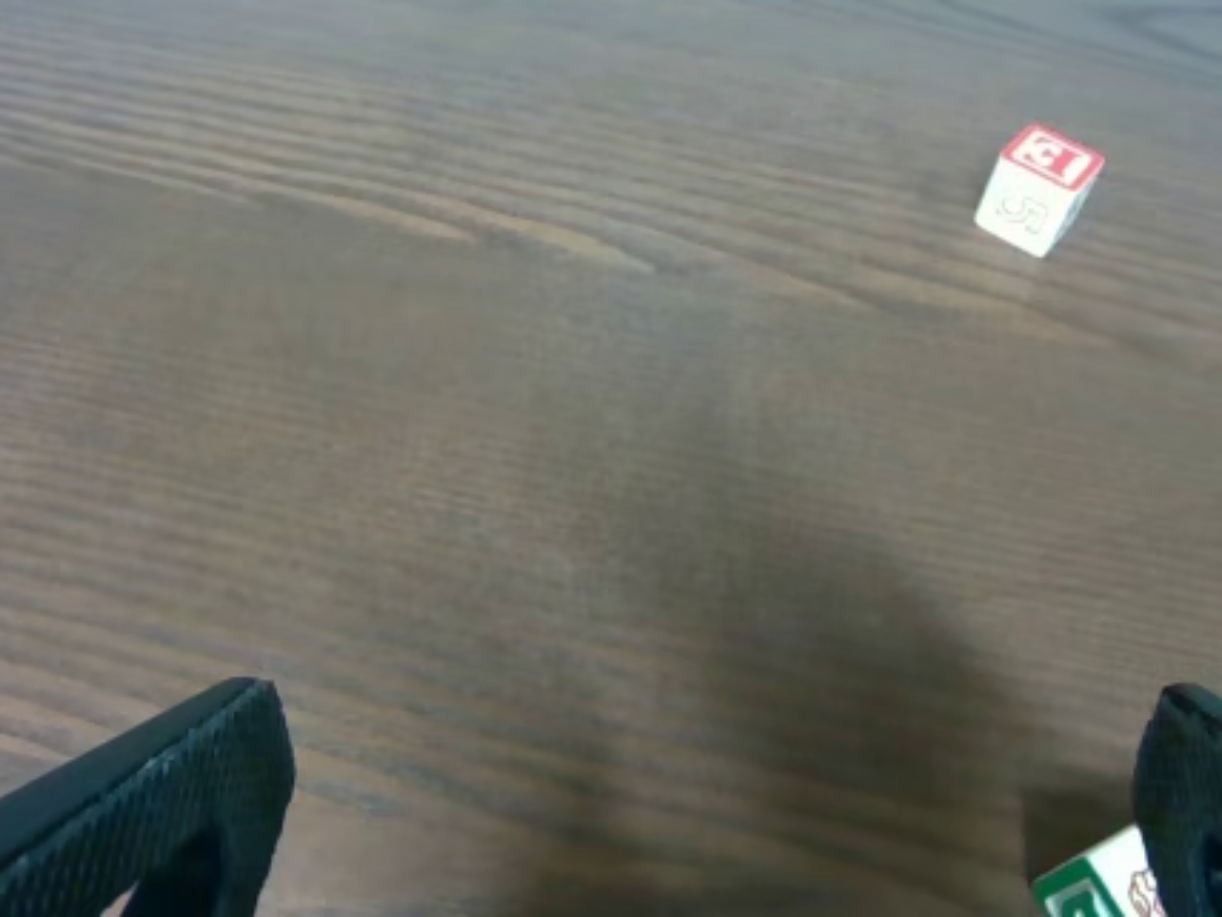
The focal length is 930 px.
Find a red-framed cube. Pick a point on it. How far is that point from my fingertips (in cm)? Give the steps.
Where the fingertips would meet: pixel (698, 733), depth ~ 9.5 cm
Red-framed cube: pixel (1037, 189), depth ~ 32.3 cm
Ahead = object depth - fingertip depth = 32.3 - 9.5 = 22.8 cm
Right of the fingertips ~ 11.6 cm
Down from the fingertips ~ -10.9 cm
Straight-line distance = sqrt(ahead**2 + right**2 + down**2) = sqrt(22.8**2 + 11.6**2 + (-10.9)**2) = 27.8 cm
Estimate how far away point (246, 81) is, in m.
0.356
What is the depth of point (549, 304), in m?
0.298
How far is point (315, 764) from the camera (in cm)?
20.2
